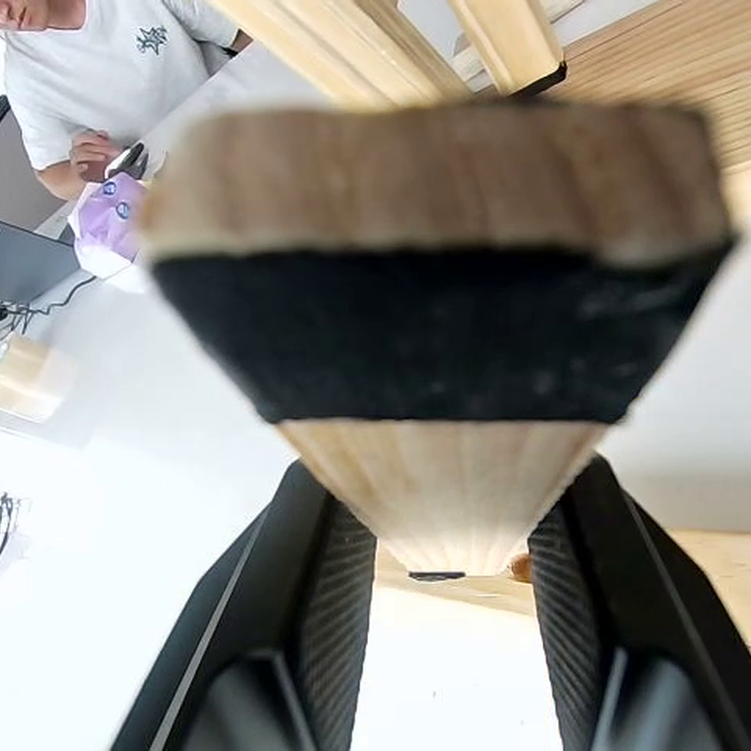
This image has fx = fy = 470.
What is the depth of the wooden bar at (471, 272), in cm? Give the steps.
Actual size ~ 4.4 cm
Endpoints: (269, 109), (632, 403)
Size in pixels = sqrt((632 - 269)**2 + (403 - 109)**2) = 467 px
Distance from the camera = focal length * actual size / size in pixels = 470 * 4.4 / 467 = 4.4 cm
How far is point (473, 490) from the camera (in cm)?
6.1
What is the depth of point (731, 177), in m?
0.182
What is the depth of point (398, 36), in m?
0.155
